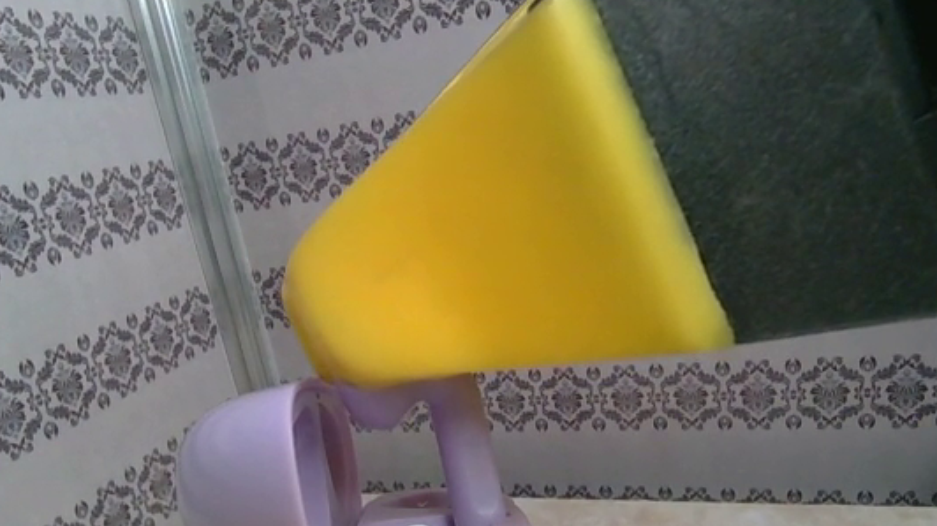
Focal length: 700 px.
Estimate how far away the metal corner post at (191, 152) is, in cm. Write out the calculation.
Real span ≈ 4.7 cm
Endpoints: (173, 158), (217, 146)
Span in the image = √((217 - 173)² + (158 - 146)²) = 46 px
Distance from the camera = focal length · real span / span in the image = 700 · 4.7 / 46 = 71.5 cm
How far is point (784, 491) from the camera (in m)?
0.661
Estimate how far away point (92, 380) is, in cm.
61.4
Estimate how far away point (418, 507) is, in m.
0.076
